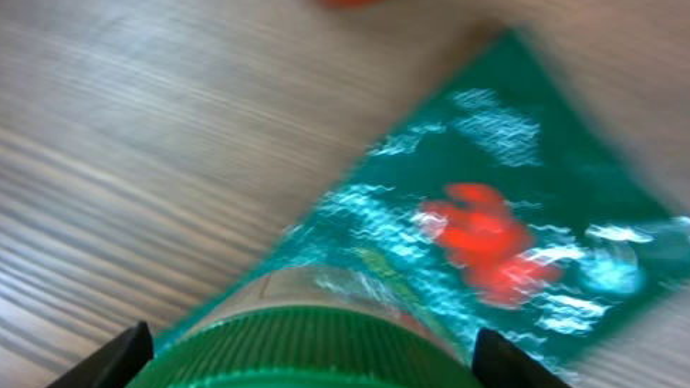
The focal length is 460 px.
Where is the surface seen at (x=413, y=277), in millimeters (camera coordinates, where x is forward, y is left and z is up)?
(206, -30, -37)

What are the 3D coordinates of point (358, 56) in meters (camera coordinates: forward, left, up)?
(0.212, -0.006, 0.064)

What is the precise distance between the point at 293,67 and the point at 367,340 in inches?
6.67

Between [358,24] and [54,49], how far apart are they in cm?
14.3

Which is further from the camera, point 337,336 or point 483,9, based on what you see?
point 483,9

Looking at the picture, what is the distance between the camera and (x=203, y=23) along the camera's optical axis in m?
0.208

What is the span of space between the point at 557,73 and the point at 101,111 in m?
0.213

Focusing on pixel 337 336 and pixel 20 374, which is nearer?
pixel 337 336

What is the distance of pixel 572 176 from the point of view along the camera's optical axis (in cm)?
20.7

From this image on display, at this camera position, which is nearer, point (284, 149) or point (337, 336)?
point (337, 336)

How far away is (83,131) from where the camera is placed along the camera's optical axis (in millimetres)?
208

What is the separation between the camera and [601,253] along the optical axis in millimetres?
212

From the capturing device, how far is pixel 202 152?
0.211 meters

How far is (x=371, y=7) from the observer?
0.693ft

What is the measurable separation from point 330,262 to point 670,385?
0.172 meters

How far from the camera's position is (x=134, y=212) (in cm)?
21.1

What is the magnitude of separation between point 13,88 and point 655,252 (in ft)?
1.003

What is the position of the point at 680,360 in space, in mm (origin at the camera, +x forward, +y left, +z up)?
(228, -157, -78)

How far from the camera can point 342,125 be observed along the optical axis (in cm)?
21.4

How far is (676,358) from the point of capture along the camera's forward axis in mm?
228

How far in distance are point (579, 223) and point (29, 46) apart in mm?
265
